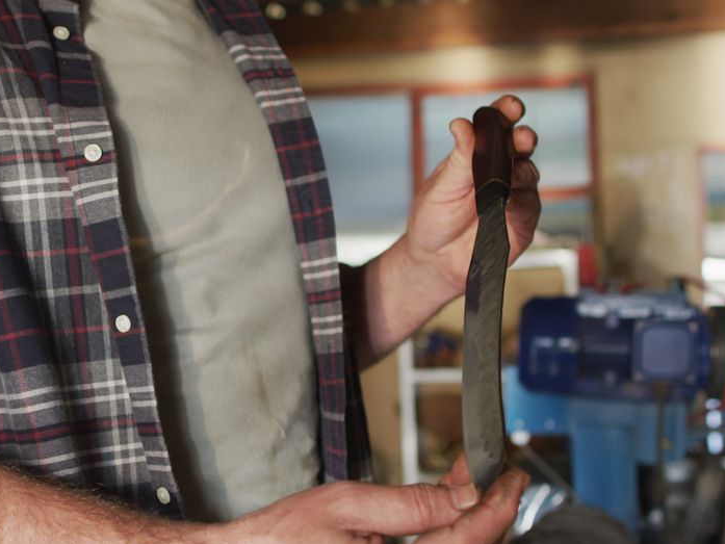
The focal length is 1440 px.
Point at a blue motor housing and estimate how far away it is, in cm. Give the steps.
Pixel: (614, 346)
Edges: (522, 343), (708, 348)
Size in the image = sqrt((708 - 522)^2 + (348 - 343)^2) = 186 px
Physical size: about 26.0 cm
Distance = focal length * physical size / size in the image = 1440 * 26.0 / 186 = 201.3 cm
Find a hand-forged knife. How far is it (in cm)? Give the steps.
Pixel: (486, 302)
Edges: (480, 488), (493, 110)
Size in the image = sqrt((493 - 480)^2 + (488 - 110)^2) = 378 px
Physical size: about 26.8 cm
Distance = focal length * physical size / size in the image = 1440 * 26.8 / 378 = 102.1 cm
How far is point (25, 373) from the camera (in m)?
1.085
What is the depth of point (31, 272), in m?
1.107
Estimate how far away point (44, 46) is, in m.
1.150
